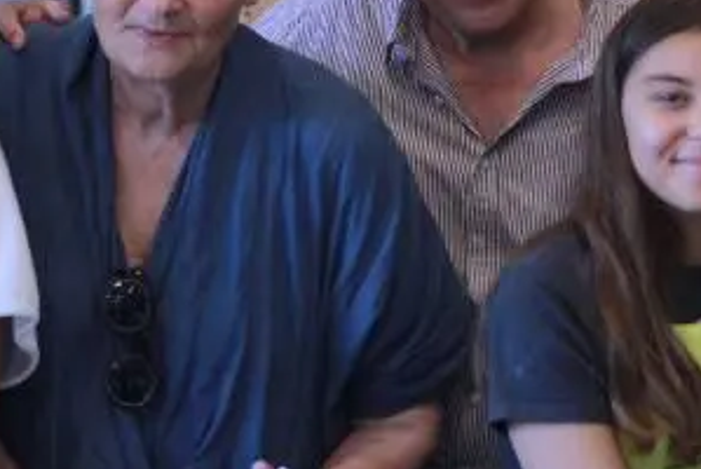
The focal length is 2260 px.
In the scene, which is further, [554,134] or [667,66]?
[554,134]

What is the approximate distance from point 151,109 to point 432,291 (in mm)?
327

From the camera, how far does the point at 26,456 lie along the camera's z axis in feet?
7.07

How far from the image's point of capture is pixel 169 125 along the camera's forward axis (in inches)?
86.5

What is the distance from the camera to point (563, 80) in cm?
250

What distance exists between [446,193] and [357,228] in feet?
1.11

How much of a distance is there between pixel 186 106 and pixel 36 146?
0.15 m

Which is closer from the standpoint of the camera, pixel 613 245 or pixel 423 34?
pixel 613 245

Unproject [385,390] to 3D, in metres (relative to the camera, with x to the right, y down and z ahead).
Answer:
(0.03, 0.15, 2.20)

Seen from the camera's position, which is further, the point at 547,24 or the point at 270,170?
the point at 547,24

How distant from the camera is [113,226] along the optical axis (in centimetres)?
216

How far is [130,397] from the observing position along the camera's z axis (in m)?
2.13

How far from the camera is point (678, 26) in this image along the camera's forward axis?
2.06m

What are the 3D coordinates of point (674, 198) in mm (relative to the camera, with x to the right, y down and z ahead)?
(291, -33, 2033)

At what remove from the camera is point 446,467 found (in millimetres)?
2415

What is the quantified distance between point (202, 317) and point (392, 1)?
0.61 m

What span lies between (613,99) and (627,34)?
0.21 feet

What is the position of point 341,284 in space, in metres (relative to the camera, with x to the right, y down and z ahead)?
(-0.01, 0.05, 2.18)

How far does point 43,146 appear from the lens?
2184mm

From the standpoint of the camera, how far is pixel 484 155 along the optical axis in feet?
8.22

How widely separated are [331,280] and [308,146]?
0.43ft
